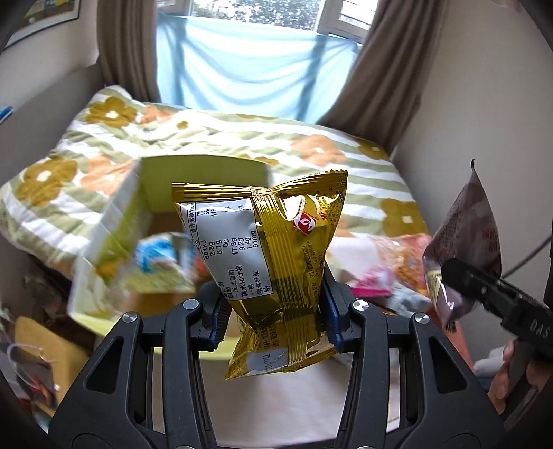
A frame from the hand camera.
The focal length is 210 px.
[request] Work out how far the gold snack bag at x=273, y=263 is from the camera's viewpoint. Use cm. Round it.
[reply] That's 9 centimeters.
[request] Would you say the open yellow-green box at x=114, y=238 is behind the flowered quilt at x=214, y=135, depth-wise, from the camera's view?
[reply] no
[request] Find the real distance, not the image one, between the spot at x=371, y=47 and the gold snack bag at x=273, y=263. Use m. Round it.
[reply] ~1.33 meters
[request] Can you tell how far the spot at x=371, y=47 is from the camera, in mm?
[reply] That's 836 millimeters.
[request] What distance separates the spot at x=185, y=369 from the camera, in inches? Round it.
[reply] Looks like 2 inches.
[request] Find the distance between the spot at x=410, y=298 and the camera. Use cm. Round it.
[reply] Somewhere near 31 centimeters.
